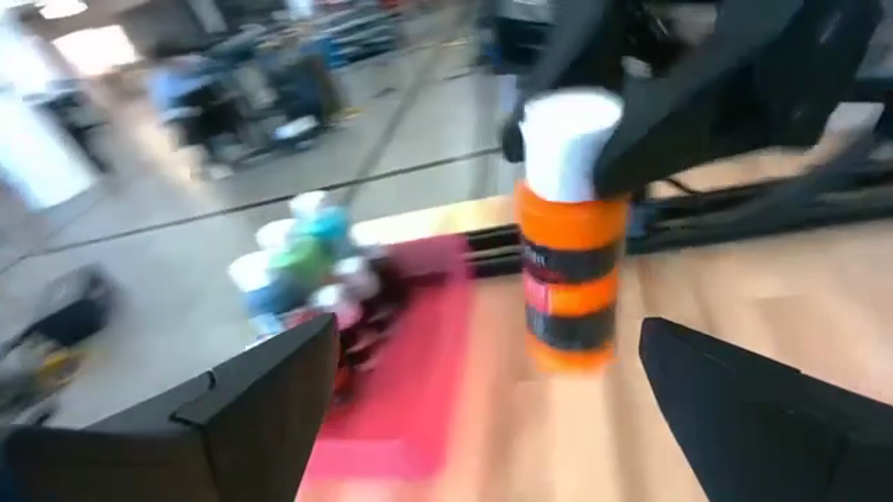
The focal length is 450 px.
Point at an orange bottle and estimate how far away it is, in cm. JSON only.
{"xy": [572, 223], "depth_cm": 12.5}
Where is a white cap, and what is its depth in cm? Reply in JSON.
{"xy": [572, 117], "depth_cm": 11.4}
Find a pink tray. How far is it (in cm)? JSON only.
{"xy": [410, 412], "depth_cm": 41.7}
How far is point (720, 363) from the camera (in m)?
0.08
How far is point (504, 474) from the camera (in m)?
0.34
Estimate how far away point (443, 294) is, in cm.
52.8
